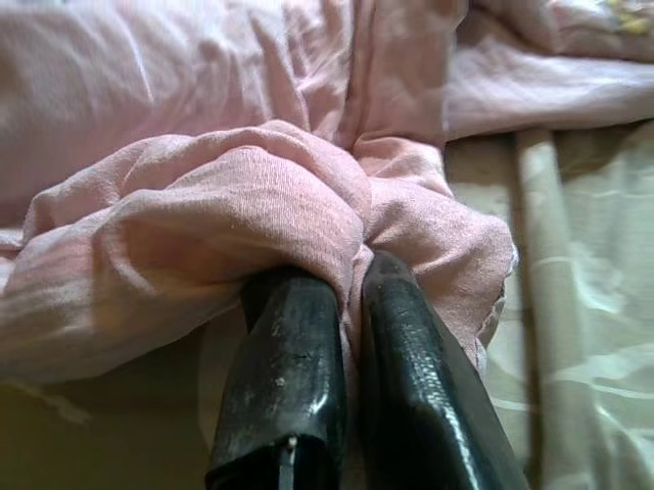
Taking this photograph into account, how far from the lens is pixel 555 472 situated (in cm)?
15.1

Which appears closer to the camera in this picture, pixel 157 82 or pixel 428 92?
pixel 157 82

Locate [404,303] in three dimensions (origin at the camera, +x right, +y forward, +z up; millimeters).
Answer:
(13, 69, -11)

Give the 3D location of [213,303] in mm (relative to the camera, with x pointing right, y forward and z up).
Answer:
(-24, 88, -14)

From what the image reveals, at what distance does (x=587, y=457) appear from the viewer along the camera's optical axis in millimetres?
153

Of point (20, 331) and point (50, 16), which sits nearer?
point (20, 331)

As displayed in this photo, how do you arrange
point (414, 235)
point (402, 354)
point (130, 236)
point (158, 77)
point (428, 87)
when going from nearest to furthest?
point (402, 354) < point (130, 236) < point (414, 235) < point (158, 77) < point (428, 87)

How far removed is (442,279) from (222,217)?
0.064 metres

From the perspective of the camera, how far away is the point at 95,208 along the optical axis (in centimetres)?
12.0

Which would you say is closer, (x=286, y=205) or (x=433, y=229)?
(x=286, y=205)

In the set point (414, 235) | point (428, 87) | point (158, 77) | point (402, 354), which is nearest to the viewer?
point (402, 354)

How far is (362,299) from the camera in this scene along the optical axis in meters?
0.080

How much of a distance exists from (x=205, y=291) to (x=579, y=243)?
0.676ft

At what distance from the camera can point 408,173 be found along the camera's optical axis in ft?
0.608

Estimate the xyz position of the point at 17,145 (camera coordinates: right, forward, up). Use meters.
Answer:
(-0.087, 0.116, 0.027)

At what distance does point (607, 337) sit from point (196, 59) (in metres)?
0.218

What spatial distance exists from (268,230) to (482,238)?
71 millimetres

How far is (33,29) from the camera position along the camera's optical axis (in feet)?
0.373

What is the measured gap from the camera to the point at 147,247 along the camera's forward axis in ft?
0.287

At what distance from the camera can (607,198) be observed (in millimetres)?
232

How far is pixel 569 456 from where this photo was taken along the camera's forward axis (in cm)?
15.2

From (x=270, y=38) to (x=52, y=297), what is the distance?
147mm
